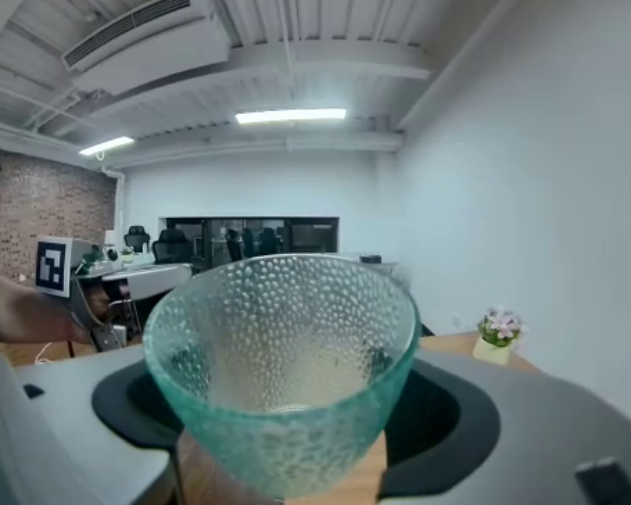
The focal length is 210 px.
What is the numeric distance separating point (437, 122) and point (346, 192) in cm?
173.0

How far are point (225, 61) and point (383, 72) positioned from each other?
1.390 m

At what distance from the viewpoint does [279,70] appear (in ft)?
4.520

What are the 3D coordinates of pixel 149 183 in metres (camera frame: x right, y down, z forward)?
(-3.079, -1.254, 3.036)

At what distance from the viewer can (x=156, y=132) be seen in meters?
2.647

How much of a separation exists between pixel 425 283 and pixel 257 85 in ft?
9.530

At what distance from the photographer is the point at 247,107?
2369mm

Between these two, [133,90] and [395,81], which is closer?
[133,90]

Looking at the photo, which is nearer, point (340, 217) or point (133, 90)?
point (133, 90)

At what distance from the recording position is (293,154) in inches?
123.15

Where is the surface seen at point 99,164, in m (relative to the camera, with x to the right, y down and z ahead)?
(-3.792, -1.515, 2.339)

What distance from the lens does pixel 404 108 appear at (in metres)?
2.039

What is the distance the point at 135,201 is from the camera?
10.035ft

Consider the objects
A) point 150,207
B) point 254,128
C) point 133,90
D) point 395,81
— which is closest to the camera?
point 133,90

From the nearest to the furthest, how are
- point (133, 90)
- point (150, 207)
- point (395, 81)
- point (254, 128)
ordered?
1. point (133, 90)
2. point (395, 81)
3. point (254, 128)
4. point (150, 207)

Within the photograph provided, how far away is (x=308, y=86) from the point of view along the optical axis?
6.556 ft

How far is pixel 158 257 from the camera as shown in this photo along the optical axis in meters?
1.967

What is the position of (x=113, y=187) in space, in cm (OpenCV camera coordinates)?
(-401.4, -123.8, 290.9)

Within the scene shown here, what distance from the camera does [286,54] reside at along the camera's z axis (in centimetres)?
127.9

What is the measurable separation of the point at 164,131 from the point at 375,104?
341.1 centimetres

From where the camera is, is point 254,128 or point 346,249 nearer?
point 254,128

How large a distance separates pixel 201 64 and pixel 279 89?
1.084 meters

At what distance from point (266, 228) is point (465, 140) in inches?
115.78
